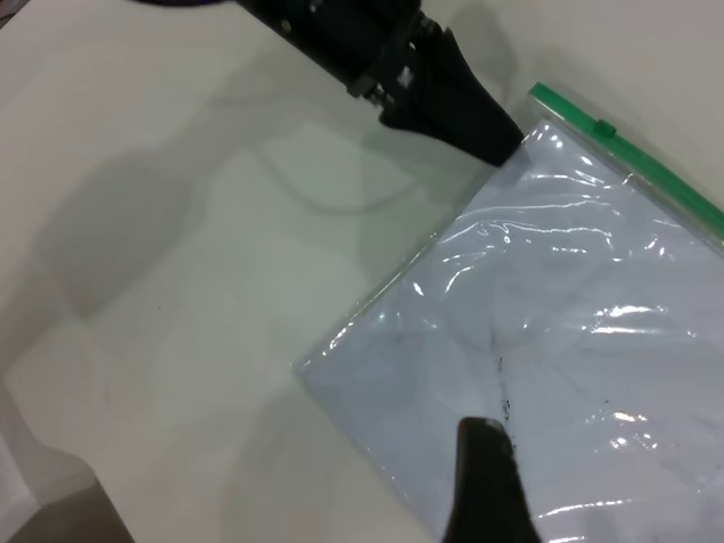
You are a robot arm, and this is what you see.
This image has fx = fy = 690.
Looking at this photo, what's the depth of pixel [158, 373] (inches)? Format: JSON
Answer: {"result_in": 16.6}
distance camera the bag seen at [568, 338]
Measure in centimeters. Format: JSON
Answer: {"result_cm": 34.7}
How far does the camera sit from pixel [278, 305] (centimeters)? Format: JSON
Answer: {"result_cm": 41.2}
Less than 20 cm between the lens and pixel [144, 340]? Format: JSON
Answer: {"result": false}
